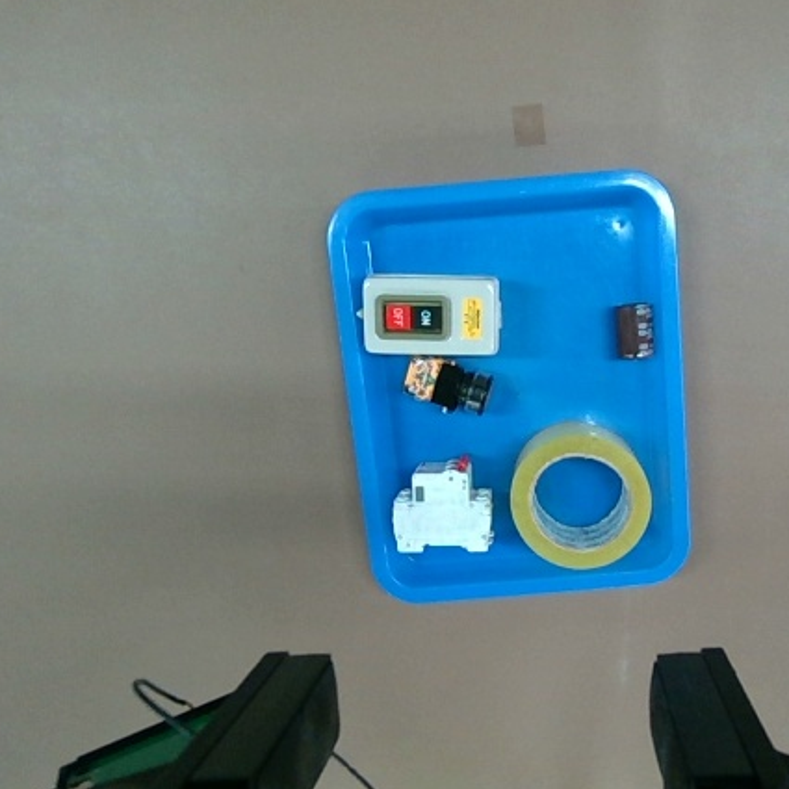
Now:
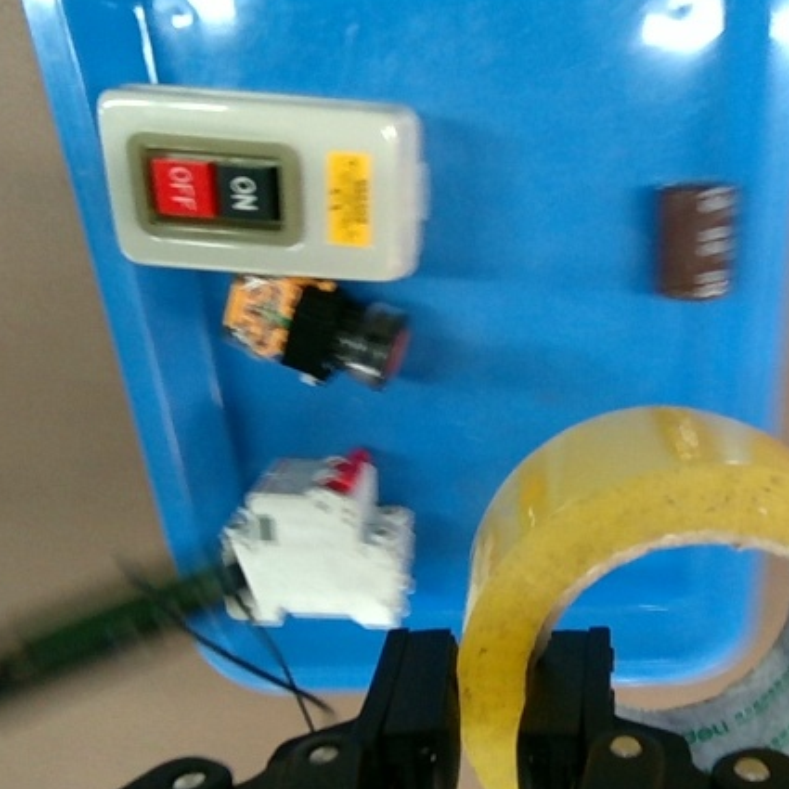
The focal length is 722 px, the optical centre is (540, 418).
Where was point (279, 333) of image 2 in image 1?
[430, 386]
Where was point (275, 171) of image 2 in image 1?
[440, 308]
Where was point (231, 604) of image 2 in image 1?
[397, 541]
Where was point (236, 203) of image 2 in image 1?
[422, 322]
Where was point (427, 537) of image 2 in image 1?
[503, 507]
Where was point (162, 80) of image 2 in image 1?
[375, 271]
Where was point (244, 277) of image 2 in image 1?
[415, 359]
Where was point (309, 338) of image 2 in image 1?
[445, 388]
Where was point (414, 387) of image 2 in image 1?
[495, 417]
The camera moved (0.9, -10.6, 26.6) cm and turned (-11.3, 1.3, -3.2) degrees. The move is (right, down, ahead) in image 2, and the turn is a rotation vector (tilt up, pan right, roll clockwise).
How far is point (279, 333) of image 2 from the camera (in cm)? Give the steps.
Same point in image 1: (430, 386)
Lens distortion: small
Corrected for the turn = (430, 386) rotated by (11.3, -1.3, 3.2) degrees = (416, 233)
Shift in x = 416 − 279 = 137 px
Pixels from centre = 416 − 540 = -124 px
Depth = (focal length × move right − pixels from centre × move ahead) / shift = (722 × 0.9 − (-124) × 26.6) / 137 = (649.8 − (-3298.4)) / 137 = 3948.2 / 137 = 28.8 cm
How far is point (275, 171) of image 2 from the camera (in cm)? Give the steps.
Same point in image 1: (440, 308)
Lens distortion: small
Corrected for the turn = (440, 308) rotated by (11.3, -1.3, 3.2) degrees = (428, 149)
Shift in x = 428 − 275 = 153 px
Pixels from centre = 428 − 540 = -112 px
Depth = (focal length × move right − pixels from centre × move ahead) / shift = (722 × 0.9 − (-112) × 26.6) / 153 = (649.8 − (-2979.2)) / 153 = 3629 / 153 = 23.7 cm
